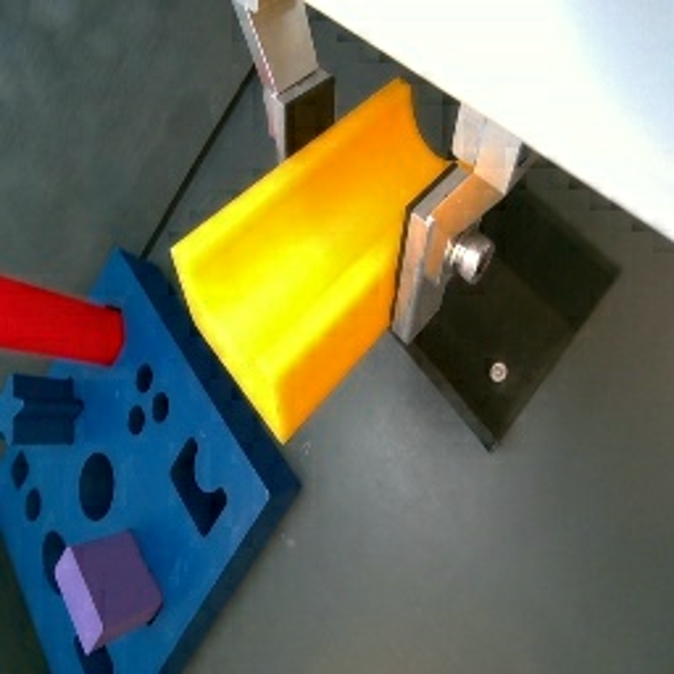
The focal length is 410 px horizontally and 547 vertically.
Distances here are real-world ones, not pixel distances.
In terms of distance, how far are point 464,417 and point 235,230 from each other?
155 millimetres

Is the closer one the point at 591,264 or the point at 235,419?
the point at 591,264

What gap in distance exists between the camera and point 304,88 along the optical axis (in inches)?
5.55

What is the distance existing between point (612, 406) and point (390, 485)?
147mm

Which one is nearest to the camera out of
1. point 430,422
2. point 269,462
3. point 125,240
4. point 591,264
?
point 591,264

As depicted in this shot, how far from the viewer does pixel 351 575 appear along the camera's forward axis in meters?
0.304

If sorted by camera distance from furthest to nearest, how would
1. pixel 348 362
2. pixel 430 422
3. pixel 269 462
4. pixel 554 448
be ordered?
pixel 269 462 > pixel 430 422 > pixel 554 448 > pixel 348 362

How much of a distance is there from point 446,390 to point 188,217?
0.952 ft

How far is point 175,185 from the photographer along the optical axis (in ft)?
1.324

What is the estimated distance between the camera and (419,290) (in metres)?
0.125

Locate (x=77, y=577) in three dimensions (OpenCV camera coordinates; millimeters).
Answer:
(-170, 121, 275)

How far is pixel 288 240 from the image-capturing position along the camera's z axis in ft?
0.430

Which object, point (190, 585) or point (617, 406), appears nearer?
point (617, 406)

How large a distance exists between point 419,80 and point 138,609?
367 millimetres

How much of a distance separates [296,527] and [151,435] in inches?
5.05

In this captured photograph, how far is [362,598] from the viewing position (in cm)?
29.9

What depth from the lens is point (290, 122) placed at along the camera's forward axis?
5.61 inches

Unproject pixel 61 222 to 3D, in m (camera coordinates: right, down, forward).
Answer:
(-0.255, -0.084, 0.389)

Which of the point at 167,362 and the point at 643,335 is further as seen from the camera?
the point at 167,362

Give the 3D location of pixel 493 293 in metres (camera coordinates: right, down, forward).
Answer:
(0.113, -0.024, 0.282)

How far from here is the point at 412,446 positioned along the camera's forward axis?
0.299 meters

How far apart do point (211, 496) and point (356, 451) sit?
12.3 centimetres

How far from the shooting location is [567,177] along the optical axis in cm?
27.9
